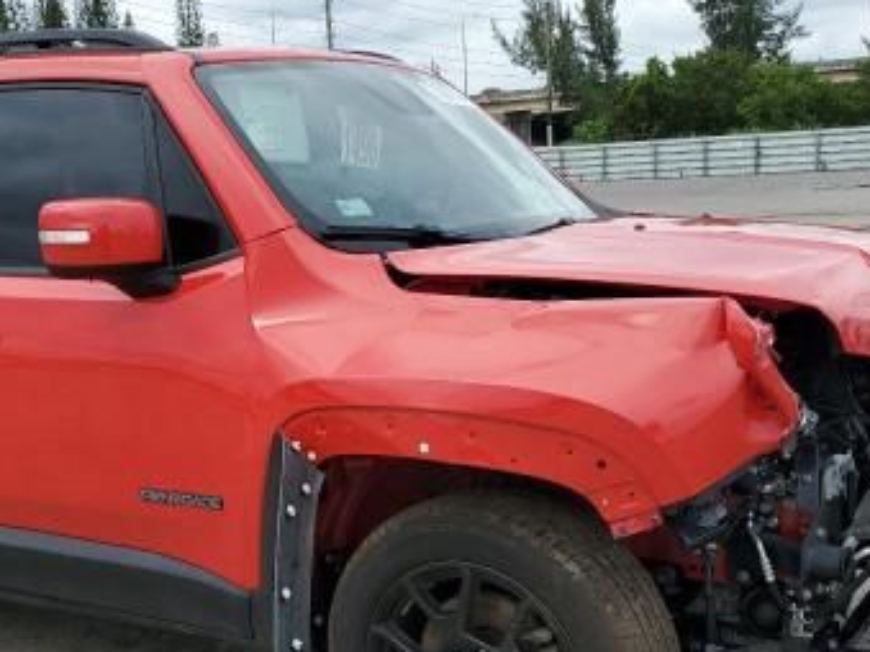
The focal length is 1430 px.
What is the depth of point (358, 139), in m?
3.900
